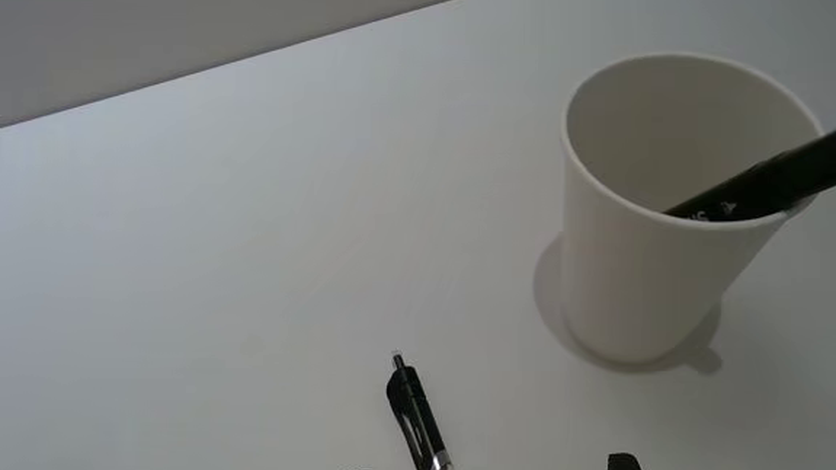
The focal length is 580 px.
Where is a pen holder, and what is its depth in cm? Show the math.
Position in the image: (660, 127)
Endpoints: (689, 330), (692, 55)
Size in pixels = √((692 − 689)² + (330 − 55)²) = 275 px
True size ≈ 10.6 cm
Distance = focal length × true size ÷ size in pixels = 580 × 10.6 ÷ 275 = 22.4 cm
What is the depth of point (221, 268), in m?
0.30
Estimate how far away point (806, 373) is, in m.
0.27
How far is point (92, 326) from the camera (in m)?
0.28
